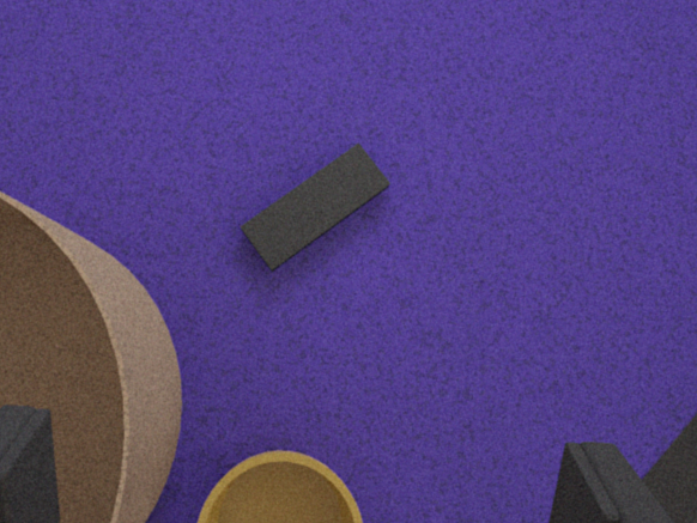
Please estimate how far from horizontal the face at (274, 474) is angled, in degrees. ~0 degrees.
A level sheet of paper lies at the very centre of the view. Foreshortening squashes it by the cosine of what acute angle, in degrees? ~10 degrees.
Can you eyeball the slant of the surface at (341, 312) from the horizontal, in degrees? ~0 degrees.
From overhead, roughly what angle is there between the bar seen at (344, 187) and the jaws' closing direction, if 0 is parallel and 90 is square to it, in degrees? ~40 degrees.
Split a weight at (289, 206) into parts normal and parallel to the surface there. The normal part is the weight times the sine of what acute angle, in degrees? ~90 degrees.
